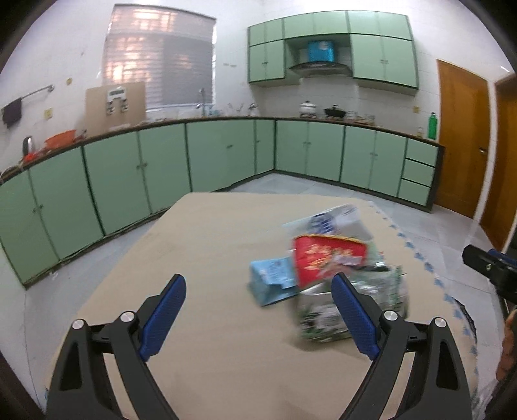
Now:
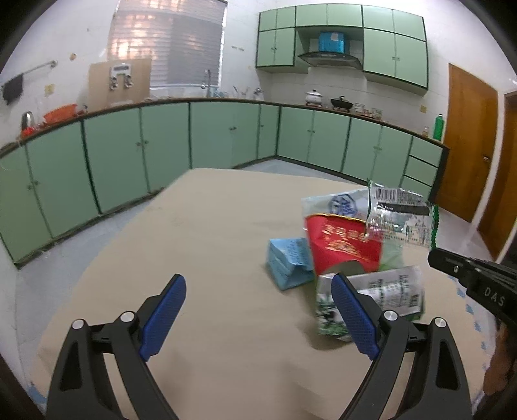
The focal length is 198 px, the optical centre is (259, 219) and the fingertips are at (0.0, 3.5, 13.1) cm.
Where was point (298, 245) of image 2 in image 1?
[278, 265]
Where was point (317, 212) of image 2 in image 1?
[299, 234]
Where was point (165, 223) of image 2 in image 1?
[161, 249]
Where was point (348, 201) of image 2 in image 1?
[327, 220]
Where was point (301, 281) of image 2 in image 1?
[280, 298]
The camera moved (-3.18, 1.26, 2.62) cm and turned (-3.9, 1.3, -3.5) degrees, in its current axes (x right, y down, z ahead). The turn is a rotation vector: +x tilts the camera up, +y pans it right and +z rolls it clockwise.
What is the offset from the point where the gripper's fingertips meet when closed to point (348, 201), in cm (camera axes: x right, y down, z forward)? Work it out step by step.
In image 1: (327, 220)
Lens distortion: too large to triangulate
Depth by eye: about 23.5 cm
Right of the camera: about 11.5 cm
Down from the camera: about -2.3 cm
Offset = (right, down, depth) - fingertips = (11.5, -2.3, 23.5) - (0.0, 3.5, 13.1) = (11.5, -5.8, 10.4) cm
Between the fingers? no
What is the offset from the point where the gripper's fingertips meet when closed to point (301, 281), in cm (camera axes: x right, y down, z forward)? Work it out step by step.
In image 1: (280, 298)
Lens distortion: small
Without the rotation = (280, 298) rotated by (3.9, -1.3, 3.5) degrees = (271, 284)
Shift in x = 271 - 301 = -30 px
Pixels from centre = 271 - 259 = 12 px
Depth = (focal length * move right - pixels from centre * move ahead) / shift = (198 * (-3.18) - 12 * 2.62) / (-30) = (-629.64 - 31.44) / (-30) = -661.08 / (-30) = 22.0 cm
Right of the camera: about 5.0 cm
Down from the camera: about 7.2 cm
Offset = (right, down, depth) - fingertips = (5.0, 7.2, 22.0) - (0.0, 3.5, 13.1) = (5.0, 3.7, 8.9) cm
Between the fingers? no
